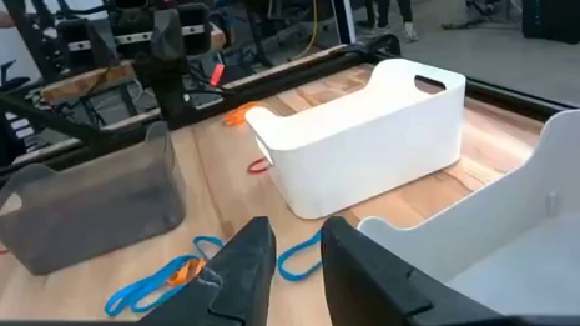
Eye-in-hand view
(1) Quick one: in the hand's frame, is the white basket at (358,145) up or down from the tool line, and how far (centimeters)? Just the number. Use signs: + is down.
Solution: 4.9
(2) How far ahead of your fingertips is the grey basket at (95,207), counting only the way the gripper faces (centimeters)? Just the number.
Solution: 26.5
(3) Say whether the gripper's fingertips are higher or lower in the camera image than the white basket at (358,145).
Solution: lower
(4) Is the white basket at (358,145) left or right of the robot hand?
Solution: right
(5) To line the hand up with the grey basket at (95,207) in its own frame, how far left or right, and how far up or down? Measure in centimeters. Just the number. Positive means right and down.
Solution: (-17.9, 12.1)
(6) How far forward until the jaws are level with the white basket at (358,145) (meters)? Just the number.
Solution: 0.242
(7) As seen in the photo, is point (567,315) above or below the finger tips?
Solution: below
